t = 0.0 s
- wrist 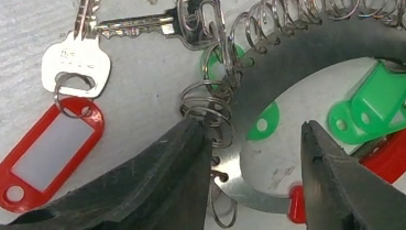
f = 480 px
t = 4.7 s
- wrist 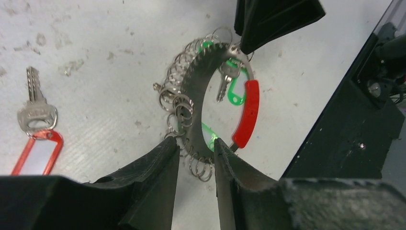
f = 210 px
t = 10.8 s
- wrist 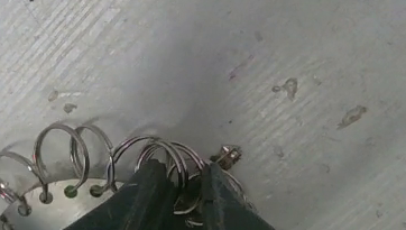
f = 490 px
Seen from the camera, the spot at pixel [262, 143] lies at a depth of 0.162 m.
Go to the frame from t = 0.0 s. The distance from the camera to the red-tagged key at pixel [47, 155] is 0.193 m.
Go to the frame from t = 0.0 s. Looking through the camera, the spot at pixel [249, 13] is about 0.215 m away.
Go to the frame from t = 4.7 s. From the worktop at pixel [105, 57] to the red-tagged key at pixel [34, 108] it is 0.071 m.
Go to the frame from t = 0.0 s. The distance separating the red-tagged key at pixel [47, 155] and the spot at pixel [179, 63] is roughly 0.063 m.
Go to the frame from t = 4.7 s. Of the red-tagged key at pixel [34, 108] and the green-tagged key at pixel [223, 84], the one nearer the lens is the red-tagged key.
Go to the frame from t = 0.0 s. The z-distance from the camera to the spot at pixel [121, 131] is 0.201 m.
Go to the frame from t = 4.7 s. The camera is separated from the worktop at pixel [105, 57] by 0.191 m.
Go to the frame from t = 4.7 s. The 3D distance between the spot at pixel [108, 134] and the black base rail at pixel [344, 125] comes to 0.309 m.
